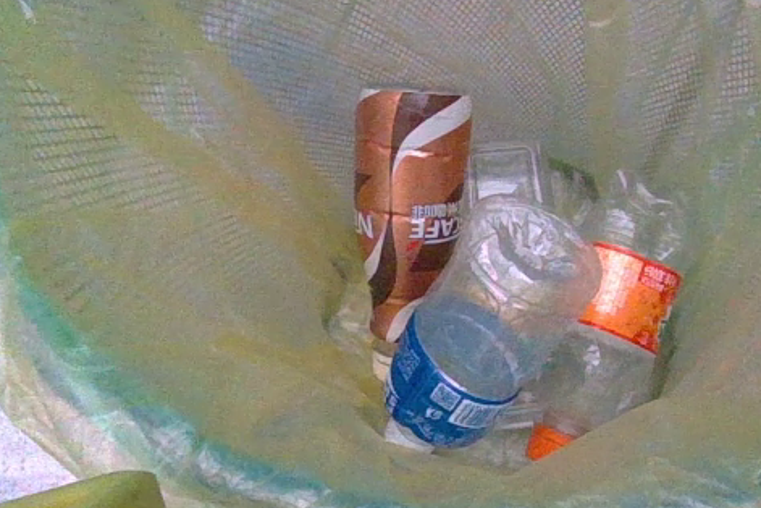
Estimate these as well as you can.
Is the list [the brown bottle at pixel (411, 188), the orange-labelled bottle at pixel (626, 300)] already sorted by image x from smallest to largest, with x growing rightward?

Yes

To give the orange-labelled bottle at pixel (626, 300) more sideways clearance from the brown bottle at pixel (411, 188), which way should the orange-labelled bottle at pixel (626, 300) be slid in the image, left or right?

Right

